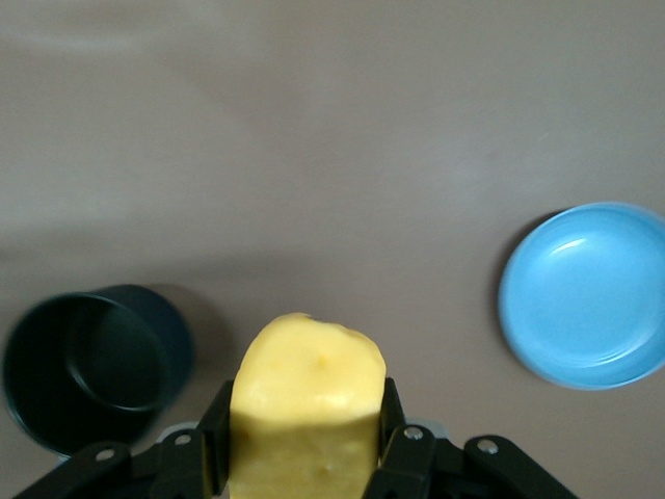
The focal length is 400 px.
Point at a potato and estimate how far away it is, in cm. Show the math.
Pixel: (304, 400)
Edge pixels: (230, 404), (381, 409)
Size in the image = √((381 - 230)² + (409 - 404)²) = 151 px
Real size ≈ 5.1 cm
Distance from the camera = focal length × real size / size in the image = 400 × 5.1 / 151 = 13.5 cm
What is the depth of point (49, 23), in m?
0.445
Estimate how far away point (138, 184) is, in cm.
45.6
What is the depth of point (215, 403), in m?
0.136
